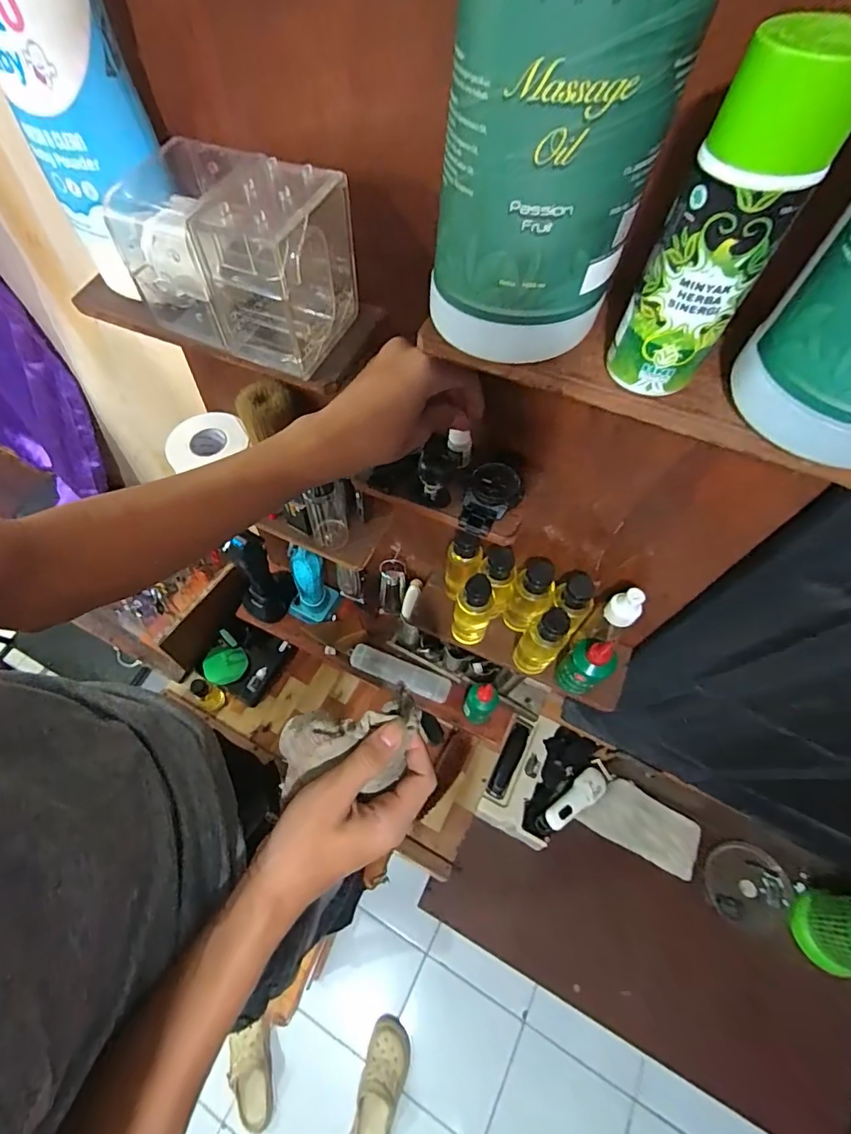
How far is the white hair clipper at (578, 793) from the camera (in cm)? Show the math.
Opposite edges: (541, 833), (606, 768)
Physical size ≈ 16.8 cm
Apparent size = √((606 - 541)² + (833 - 768)²) = 92 px
Focal length ≈ 500 px
Depth = focal length × physical size / apparent size = 500 × 16.8 / 92 = 91.3 cm
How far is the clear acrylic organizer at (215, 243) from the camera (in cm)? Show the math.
Opposite edges: (105, 222), (351, 222)
Physical size ≈ 16.3 cm
Apparent size = 351 - 105 = 246 px
Depth = focal length × physical size / apparent size = 500 × 16.3 / 246 = 33.1 cm
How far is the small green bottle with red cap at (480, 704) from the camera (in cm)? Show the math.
Opposite edges: (479, 683), (479, 725)
Physical size ≈ 6.1 cm
Apparent size = 725 - 683 = 42 px
Depth = focal length × physical size / apparent size = 500 × 6.1 / 42 = 72.6 cm
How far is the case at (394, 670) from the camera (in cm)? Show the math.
Opposite edges: (349, 653), (449, 693)
Physical size ≈ 16.8 cm
Apparent size = √((449 - 349)² + (693 - 653)²) = 108 px
Depth = focal length × physical size / apparent size = 500 × 16.8 / 108 = 77.8 cm
